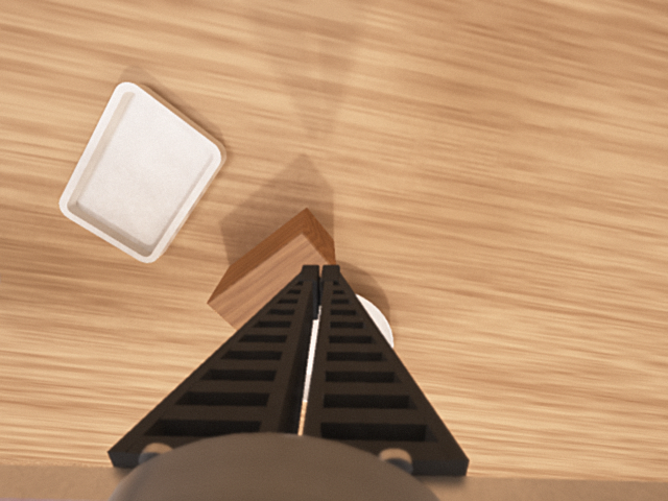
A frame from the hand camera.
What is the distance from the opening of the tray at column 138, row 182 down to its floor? 0.3 inches.
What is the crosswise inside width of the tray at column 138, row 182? 2.2 inches.
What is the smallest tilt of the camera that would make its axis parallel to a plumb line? 23°.
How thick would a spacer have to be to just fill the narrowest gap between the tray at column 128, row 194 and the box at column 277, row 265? 1.6 inches.
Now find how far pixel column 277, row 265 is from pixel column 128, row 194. 4.4 inches.
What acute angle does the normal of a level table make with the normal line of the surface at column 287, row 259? 0°.
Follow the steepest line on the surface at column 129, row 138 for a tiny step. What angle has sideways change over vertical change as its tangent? 90°.
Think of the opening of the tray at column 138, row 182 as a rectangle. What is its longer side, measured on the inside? 3.4 inches.
